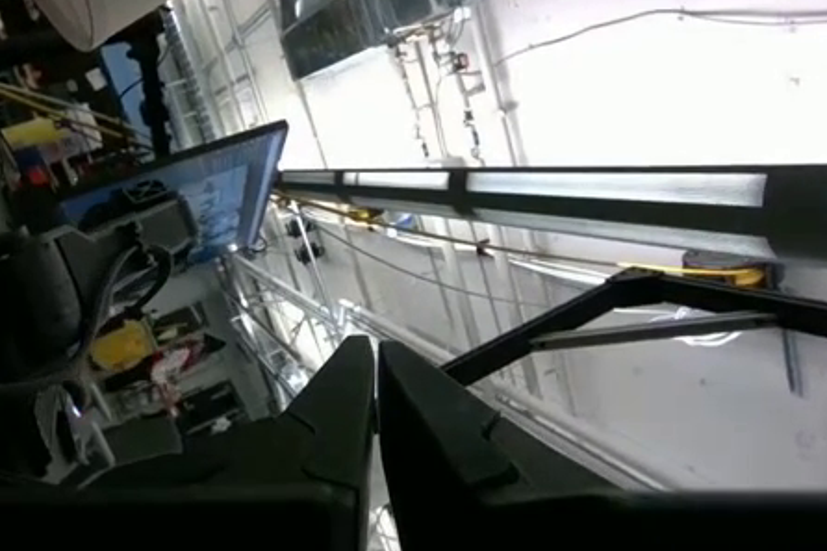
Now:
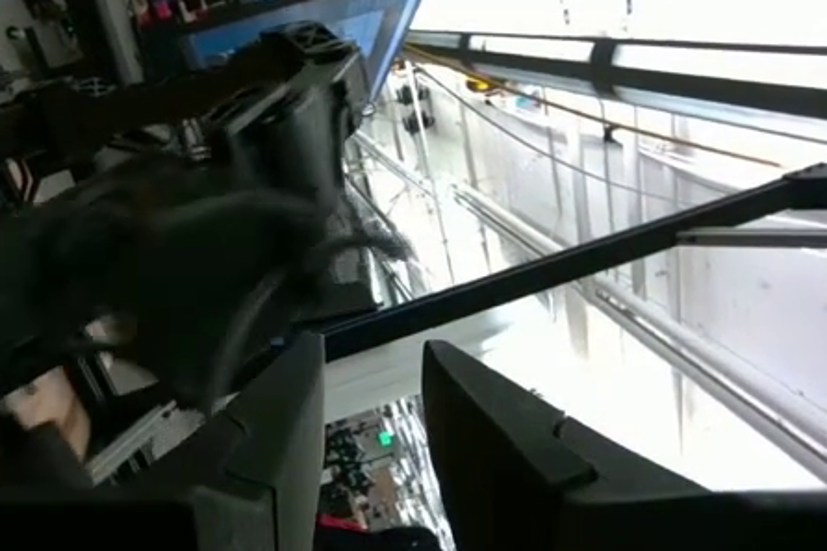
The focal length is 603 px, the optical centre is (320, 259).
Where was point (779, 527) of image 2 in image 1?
on the gripper
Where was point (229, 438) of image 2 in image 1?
on the gripper
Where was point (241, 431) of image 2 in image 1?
on the gripper
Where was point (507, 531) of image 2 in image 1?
on the gripper
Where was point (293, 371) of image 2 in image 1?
on the gripper
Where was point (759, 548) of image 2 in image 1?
on the gripper
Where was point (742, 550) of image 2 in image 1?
on the gripper
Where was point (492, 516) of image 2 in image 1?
on the gripper
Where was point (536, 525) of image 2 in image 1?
on the gripper
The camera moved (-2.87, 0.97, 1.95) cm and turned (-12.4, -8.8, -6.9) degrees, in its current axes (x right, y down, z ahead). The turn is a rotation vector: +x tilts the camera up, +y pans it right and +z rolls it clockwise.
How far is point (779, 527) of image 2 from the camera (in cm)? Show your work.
Match in image 1: it moves with the camera, so can't triangulate
Estimated depth ≈ 3.5 cm
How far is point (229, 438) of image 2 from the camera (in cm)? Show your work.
Match in image 1: it moves with the camera, so can't triangulate
Estimated depth ≈ 6.9 cm
